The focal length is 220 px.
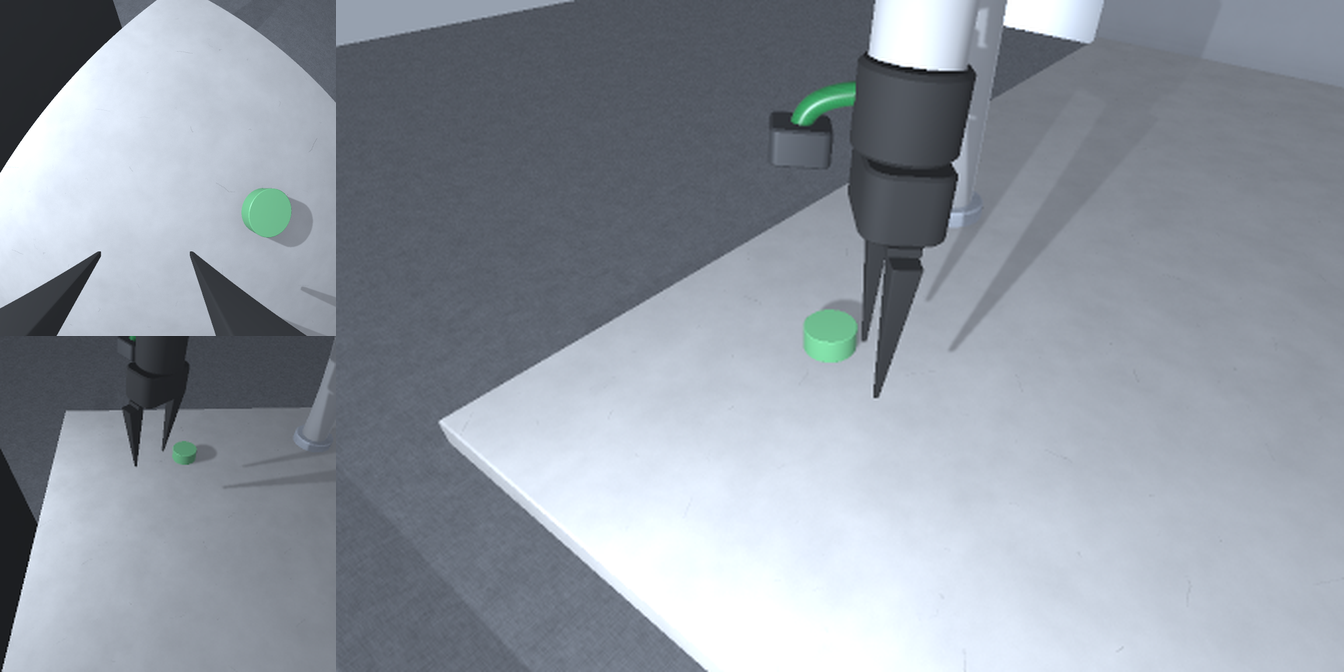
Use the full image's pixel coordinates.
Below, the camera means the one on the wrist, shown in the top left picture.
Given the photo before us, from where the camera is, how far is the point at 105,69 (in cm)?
25.7

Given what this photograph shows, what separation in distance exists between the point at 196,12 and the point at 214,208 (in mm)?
271

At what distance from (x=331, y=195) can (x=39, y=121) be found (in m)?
0.406

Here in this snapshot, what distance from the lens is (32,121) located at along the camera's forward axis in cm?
53.2

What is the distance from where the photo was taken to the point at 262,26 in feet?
3.661

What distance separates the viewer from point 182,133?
24.9 cm

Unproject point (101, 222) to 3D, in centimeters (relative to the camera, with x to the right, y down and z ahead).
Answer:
(-7.7, 6.4, 24.3)

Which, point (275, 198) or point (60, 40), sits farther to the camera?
point (60, 40)

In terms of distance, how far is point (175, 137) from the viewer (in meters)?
0.249

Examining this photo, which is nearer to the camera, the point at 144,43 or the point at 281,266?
the point at 281,266

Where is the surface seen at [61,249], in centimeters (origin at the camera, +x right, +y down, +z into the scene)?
(-13.2, 10.3, 24.1)

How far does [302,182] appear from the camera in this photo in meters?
0.244

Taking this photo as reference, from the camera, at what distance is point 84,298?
236 mm

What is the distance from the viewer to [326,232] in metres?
0.239

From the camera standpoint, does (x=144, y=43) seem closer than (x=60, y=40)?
Yes

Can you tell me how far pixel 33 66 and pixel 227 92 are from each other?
0.431m

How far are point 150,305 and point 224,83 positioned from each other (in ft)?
0.944
